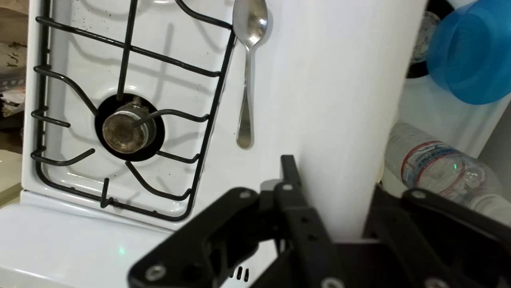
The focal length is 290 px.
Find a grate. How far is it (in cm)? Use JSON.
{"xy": [43, 68], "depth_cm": 37.3}
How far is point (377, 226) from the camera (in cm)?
9.6
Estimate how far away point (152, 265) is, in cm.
8.4
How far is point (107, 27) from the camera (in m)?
0.386
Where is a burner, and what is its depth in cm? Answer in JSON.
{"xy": [133, 143], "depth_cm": 41.4}
